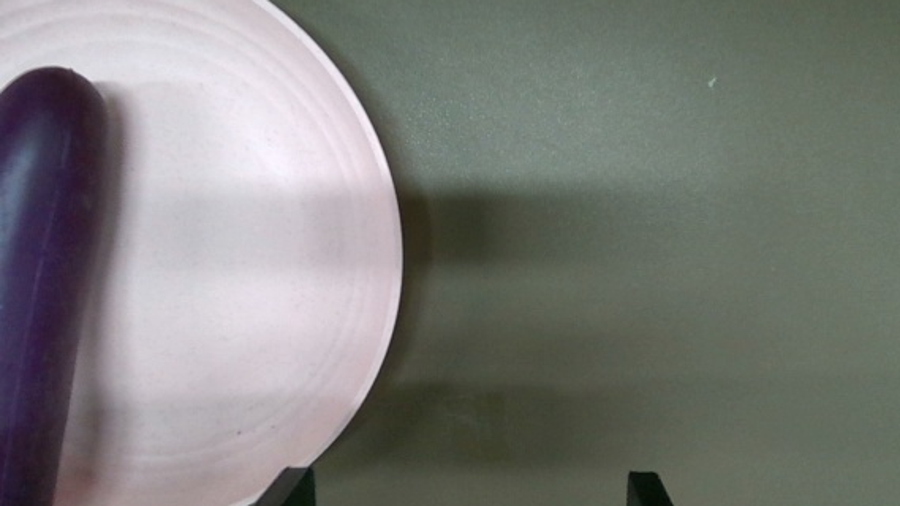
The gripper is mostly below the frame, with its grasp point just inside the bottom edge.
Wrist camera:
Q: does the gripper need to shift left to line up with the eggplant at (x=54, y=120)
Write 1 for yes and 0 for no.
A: 1
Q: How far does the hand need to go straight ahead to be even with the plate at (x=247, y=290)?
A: 6.5 cm
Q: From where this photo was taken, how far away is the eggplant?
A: 18.3 cm
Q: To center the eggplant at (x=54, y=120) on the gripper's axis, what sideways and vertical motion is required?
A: 12.8 cm left; 10.2 cm up
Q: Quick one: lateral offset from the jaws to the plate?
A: 8.7 cm left
